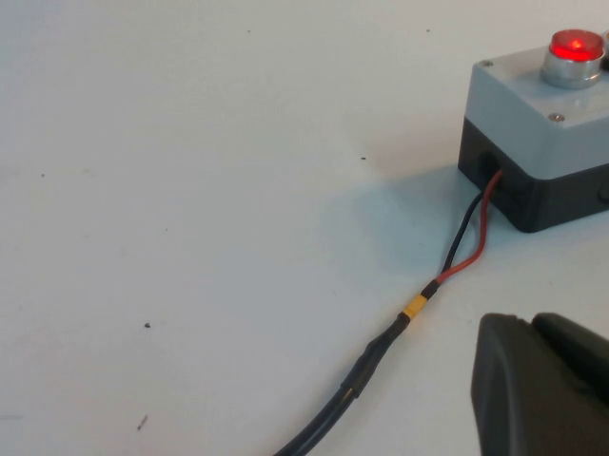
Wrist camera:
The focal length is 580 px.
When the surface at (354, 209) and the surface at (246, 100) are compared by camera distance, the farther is the surface at (246, 100).
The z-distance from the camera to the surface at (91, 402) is 257 millimetres.
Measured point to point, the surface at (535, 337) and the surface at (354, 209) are 234 millimetres apart.
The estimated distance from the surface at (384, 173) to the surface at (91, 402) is 207 millimetres.
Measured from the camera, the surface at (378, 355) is 254 millimetres away.
